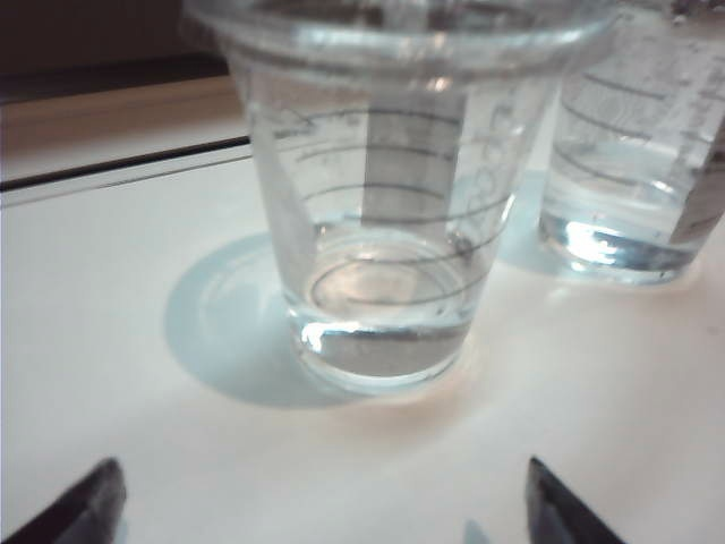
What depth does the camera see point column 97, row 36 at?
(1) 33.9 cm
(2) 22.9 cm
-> 1
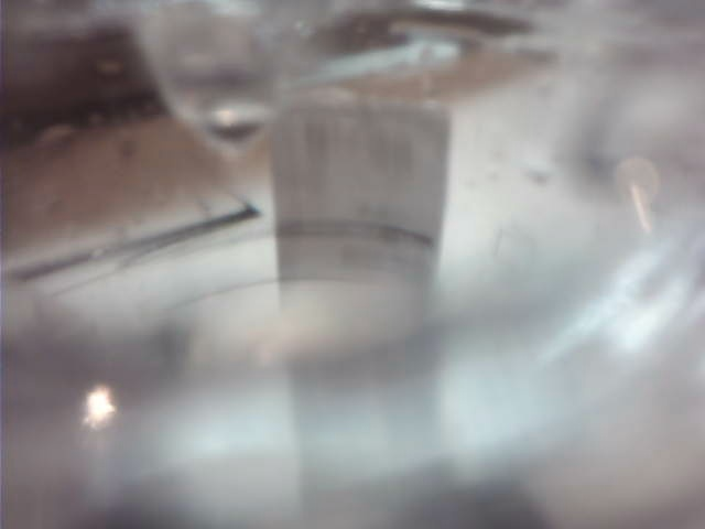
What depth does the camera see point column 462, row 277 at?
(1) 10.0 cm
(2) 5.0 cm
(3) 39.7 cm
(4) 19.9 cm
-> 4
